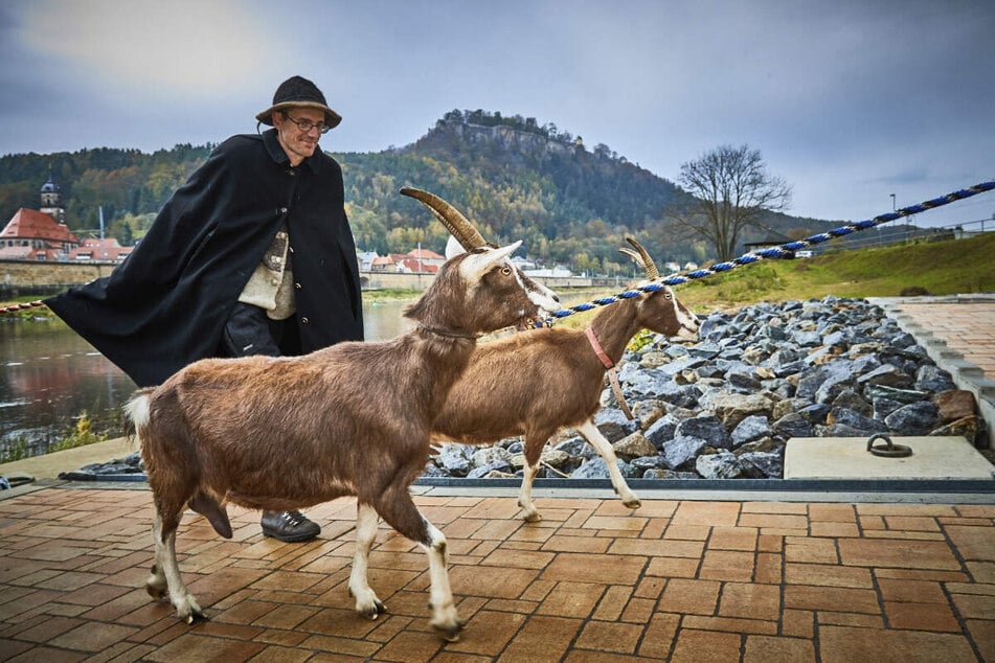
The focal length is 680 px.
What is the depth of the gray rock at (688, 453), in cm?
525.8
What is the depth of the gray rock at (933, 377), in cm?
613.7
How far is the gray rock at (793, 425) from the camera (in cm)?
568.0
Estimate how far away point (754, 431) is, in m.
5.605
